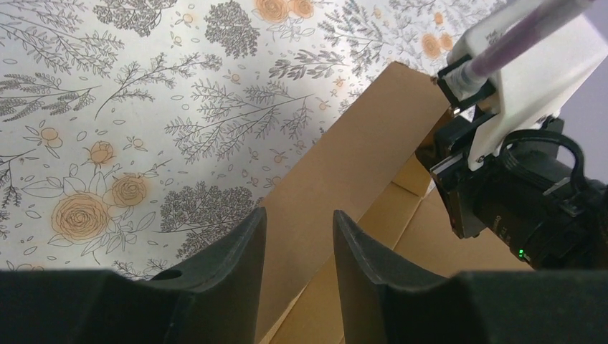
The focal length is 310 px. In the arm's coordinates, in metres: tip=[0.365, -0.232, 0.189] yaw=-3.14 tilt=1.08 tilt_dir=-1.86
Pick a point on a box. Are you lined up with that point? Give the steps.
Box: pixel (360, 175)
Where the gripper would land, going straight down: (217, 214)
Error right in the image ~ 0.077 m
Error up in the image ~ 0.030 m
Image right, in the arm's axes = (cos(yaw), sin(yaw)) = (cos(-3.14), sin(-3.14)) = (-1.000, -0.002)
Image up, in the arm's axes = (-sin(yaw), cos(yaw)) = (0.002, -1.000)
Move = error right * image right + error up * image up = 0.077 * (-1.000, -0.002) + 0.030 * (0.002, -1.000) = (-0.077, -0.030) m
New position = tip + move = (0.365, -0.232) + (-0.077, -0.030) = (0.288, -0.262) m
Distance to move = sqrt((-0.077)**2 + (-0.030)**2) = 0.083 m
Lined up (within 0.02 m)? 0.083 >= 0.02, so no
